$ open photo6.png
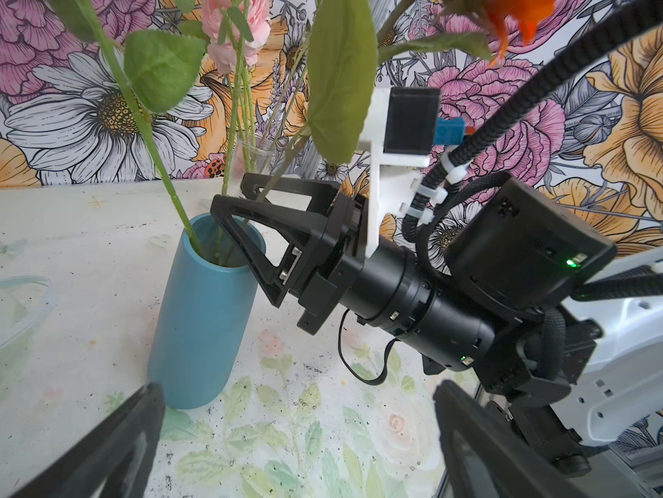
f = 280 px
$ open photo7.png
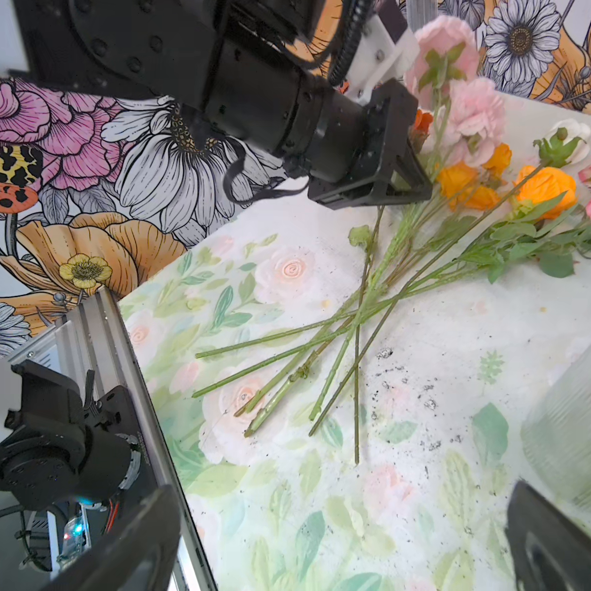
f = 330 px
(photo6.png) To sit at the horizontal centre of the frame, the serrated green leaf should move right.
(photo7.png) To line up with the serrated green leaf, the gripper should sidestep right.
